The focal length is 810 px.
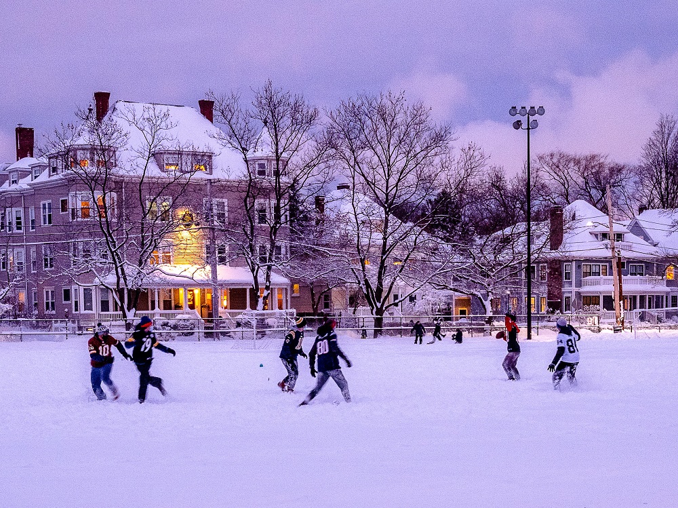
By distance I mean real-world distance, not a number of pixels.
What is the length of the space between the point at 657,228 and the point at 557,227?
19.9m

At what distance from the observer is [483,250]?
4544cm

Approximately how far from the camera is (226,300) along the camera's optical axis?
49.0 m

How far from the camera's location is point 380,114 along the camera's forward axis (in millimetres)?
40312

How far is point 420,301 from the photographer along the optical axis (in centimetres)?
5438

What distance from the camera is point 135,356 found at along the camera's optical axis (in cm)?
1477

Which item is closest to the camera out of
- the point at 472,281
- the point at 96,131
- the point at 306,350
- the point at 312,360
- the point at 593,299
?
the point at 312,360

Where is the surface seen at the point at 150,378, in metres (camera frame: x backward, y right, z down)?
(-14.95, -3.49, 2.31)

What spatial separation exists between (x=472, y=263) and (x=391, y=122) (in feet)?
29.3

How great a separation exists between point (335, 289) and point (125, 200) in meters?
18.8

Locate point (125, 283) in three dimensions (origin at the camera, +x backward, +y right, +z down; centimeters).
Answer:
(-4009, -1057, 145)

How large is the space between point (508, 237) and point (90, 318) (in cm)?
2423

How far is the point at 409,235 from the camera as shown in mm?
40219

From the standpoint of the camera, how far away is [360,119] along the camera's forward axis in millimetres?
40562

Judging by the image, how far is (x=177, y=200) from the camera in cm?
4566

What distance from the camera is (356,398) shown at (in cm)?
1544

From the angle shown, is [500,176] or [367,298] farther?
[500,176]

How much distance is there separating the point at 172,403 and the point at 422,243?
27412 millimetres

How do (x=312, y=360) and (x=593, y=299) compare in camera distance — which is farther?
(x=593, y=299)

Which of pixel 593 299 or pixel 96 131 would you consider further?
pixel 593 299

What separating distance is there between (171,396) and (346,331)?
24.3 metres

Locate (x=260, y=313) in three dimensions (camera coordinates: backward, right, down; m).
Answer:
(-37.53, -3.63, 2.74)

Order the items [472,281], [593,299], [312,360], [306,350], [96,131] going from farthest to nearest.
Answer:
[593,299] > [472,281] > [96,131] > [306,350] > [312,360]
